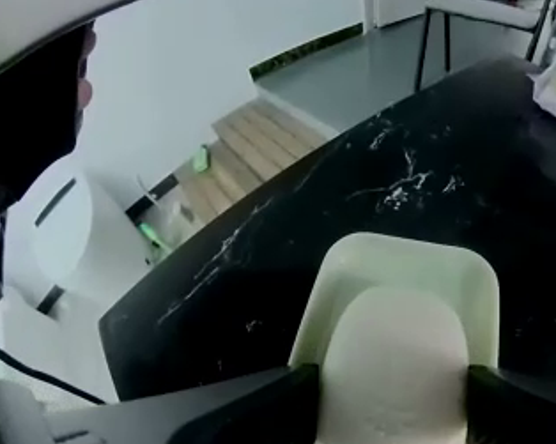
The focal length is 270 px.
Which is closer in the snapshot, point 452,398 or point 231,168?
point 452,398

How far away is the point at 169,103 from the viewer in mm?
1562

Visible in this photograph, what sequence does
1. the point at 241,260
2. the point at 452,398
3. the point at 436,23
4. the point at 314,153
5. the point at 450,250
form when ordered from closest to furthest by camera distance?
the point at 452,398 < the point at 450,250 < the point at 241,260 < the point at 314,153 < the point at 436,23

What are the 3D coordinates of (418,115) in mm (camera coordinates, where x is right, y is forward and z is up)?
(111, 196, 94)

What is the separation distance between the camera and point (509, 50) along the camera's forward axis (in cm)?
121.2

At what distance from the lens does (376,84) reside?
1.316 metres

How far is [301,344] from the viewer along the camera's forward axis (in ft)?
0.376

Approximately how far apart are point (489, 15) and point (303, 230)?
115.9cm

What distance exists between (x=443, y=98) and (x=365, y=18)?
211.9 cm

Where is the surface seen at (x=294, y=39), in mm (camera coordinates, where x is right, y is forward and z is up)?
(28, 1647, 1198)

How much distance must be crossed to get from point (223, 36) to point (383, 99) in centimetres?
99.3

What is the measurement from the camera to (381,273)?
4.90 inches

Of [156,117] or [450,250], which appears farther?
[156,117]

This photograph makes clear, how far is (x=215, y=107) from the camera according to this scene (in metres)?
1.710

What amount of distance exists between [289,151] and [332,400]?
1359mm

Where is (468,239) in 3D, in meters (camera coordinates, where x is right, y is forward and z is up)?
(0.105, 0.123, -0.009)

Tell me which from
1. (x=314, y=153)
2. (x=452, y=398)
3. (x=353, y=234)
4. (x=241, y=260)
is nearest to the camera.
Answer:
(x=452, y=398)

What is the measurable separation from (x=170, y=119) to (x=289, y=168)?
165.1 centimetres

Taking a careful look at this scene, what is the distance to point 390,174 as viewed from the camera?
16.9 cm

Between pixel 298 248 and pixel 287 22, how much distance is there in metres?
1.885

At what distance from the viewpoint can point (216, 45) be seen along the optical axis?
148.1cm

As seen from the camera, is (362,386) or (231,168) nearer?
(362,386)

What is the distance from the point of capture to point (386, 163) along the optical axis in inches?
6.92
